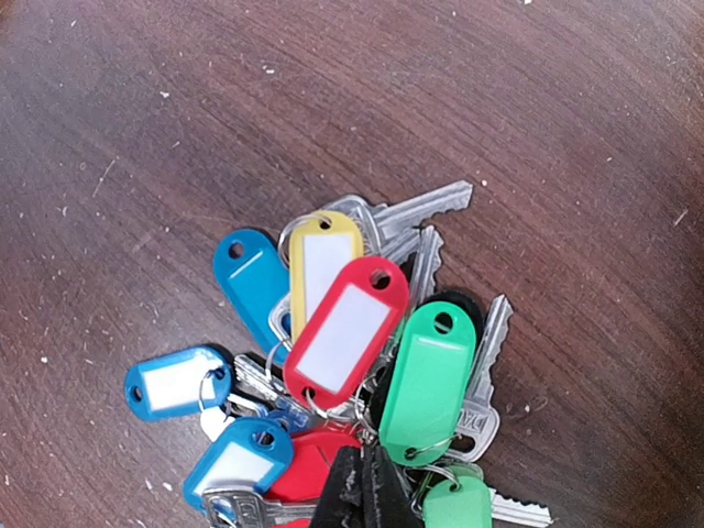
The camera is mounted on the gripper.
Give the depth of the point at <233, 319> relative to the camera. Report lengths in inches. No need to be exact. 5
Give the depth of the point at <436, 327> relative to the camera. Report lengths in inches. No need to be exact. 4
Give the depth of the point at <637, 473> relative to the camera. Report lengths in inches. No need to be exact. 4
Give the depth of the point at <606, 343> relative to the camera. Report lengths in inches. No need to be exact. 4
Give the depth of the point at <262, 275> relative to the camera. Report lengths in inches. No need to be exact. 5
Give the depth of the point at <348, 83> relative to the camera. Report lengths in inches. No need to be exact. 5
